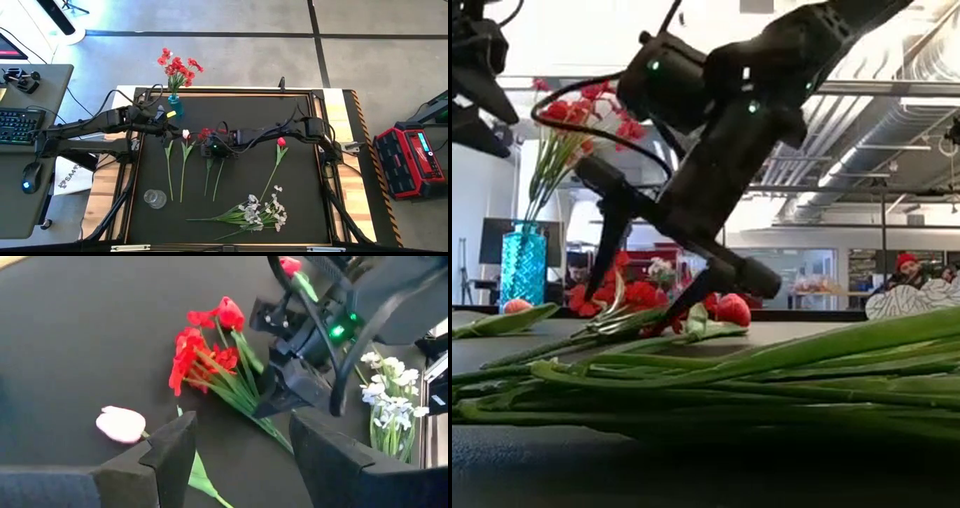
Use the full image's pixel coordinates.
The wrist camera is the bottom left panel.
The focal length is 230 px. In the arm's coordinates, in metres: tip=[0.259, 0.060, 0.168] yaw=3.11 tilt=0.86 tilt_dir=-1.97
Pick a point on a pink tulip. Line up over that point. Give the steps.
Pink tulip: pixel (120, 424)
Going straight down, the gripper lands at: (174, 461)
Error right in the image ≈ -0.062 m
Error up in the image ≈ 0.030 m
Image right, in the arm's axes = (cos(yaw), sin(yaw)) = (cos(3.11), sin(3.11)) = (-1.000, 0.032)
Image up, in the arm's axes = (-sin(yaw), cos(yaw)) = (-0.032, -1.000)
Move = error right · image right + error up · image up = -0.062 · (-1.000, 0.032) + 0.030 · (-0.032, -1.000) = (0.061, -0.032) m
Target = tip + move = (0.259, 0.060) + (0.061, -0.032) = (0.320, 0.028) m
Distance to move = √(0.061² + (-0.032)²) = 0.069 m
Lined up already (within 0.02 m)? 0.069 ≥ 0.02, so no
